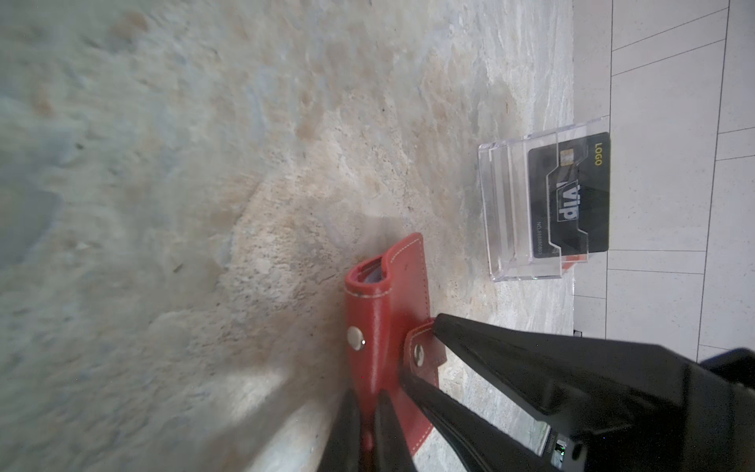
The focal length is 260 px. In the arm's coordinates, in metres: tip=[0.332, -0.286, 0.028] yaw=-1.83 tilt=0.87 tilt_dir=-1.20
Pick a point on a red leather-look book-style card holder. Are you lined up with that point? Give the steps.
Red leather-look book-style card holder: at (373, 299)
Spot straight below the gripper: (332, 384)
Offset right in the image ≈ -0.004 m
Offset up in the image ≈ 0.036 m
Image right, in the arm's axes = (cos(yaw), sin(yaw)) = (cos(-1.83), sin(-1.83)) = (-0.256, -0.967)
Image up, in the arm's axes = (-sin(yaw), cos(yaw)) = (0.967, -0.256)
Move = offset right · image right + offset up · image up = -0.004 · (-0.256, -0.967) + 0.036 · (0.967, -0.256) = (0.036, -0.005) m
Goal = tip + move = (0.332, -0.286) + (0.036, -0.005) = (0.368, -0.291) m
Distance to move = √(0.036² + (-0.005)²) = 0.036 m
Lined up (within 0.02 m)? 0.036 ≥ 0.02, so no
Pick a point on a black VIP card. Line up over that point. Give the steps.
Black VIP card: at (570, 166)
Spot straight below the gripper: (332, 384)
Offset right in the image ≈ 0.186 m
Offset up in the image ≈ 0.109 m
Image right, in the arm's axes = (cos(yaw), sin(yaw)) = (cos(-1.83), sin(-1.83)) = (-0.256, -0.967)
Image up, in the arm's axes = (-sin(yaw), cos(yaw)) = (0.967, -0.256)
Move = offset right · image right + offset up · image up = 0.186 · (-0.256, -0.967) + 0.109 · (0.967, -0.256) = (0.058, -0.208) m
Goal = tip + move = (0.332, -0.286) + (0.058, -0.208) = (0.390, -0.494) m
Distance to move = √(0.058² + (-0.208)²) = 0.216 m
Lined up already (within 0.02 m)? 0.216 ≥ 0.02, so no
